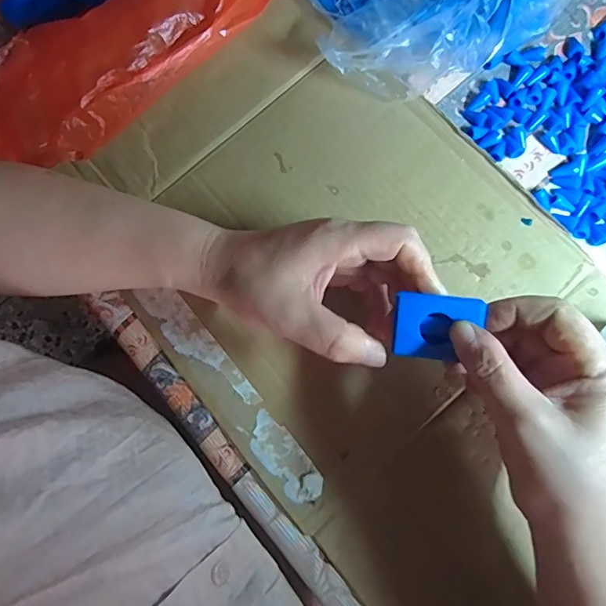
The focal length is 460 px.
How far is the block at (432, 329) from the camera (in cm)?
24.5
